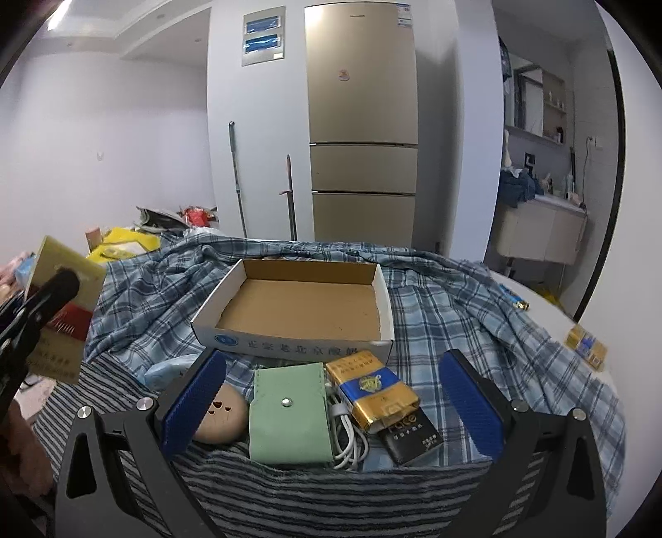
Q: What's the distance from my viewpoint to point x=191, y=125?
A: 2.592 meters.
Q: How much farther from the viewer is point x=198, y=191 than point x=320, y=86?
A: About 2.071 meters.
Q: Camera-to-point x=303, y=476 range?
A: The depth is 0.142 meters.
